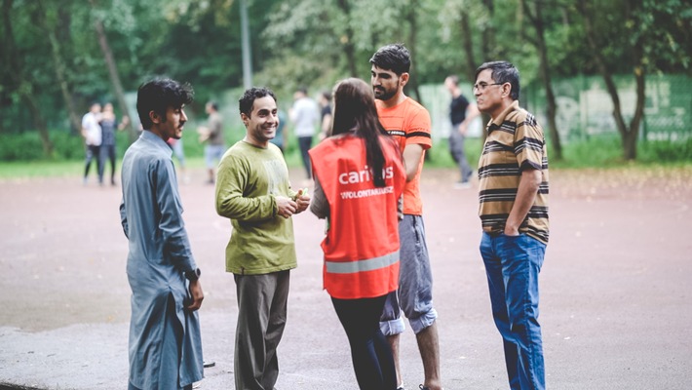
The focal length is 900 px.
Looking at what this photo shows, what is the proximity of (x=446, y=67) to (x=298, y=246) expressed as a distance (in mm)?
30759

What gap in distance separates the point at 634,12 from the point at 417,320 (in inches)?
703

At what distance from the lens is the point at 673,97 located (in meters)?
27.7

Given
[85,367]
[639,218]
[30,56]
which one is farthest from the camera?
[30,56]

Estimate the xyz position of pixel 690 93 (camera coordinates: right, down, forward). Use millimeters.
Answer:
(10559, -3121, 27453)

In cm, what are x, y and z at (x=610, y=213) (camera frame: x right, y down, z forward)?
(405, 28, 1370)

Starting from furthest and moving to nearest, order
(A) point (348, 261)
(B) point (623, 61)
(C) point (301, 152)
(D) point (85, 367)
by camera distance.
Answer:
(B) point (623, 61), (C) point (301, 152), (D) point (85, 367), (A) point (348, 261)

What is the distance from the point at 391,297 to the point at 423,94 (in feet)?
112

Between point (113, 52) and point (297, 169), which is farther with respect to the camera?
point (113, 52)

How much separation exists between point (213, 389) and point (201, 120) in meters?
48.2

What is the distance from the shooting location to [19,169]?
33531mm

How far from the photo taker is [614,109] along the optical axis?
76.8ft

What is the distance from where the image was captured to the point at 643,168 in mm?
21562

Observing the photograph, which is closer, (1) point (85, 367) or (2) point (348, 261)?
(2) point (348, 261)

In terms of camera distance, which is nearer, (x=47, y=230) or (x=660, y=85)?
(x=47, y=230)

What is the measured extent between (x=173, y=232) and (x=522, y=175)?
1867 mm

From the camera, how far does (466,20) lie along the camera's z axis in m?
25.5

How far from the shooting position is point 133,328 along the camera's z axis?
456 centimetres

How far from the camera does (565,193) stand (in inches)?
663

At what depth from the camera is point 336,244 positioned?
444 centimetres

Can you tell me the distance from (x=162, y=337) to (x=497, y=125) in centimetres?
214

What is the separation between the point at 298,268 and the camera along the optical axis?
1005 cm

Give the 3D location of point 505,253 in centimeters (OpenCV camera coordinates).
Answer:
(88, 32, 493)
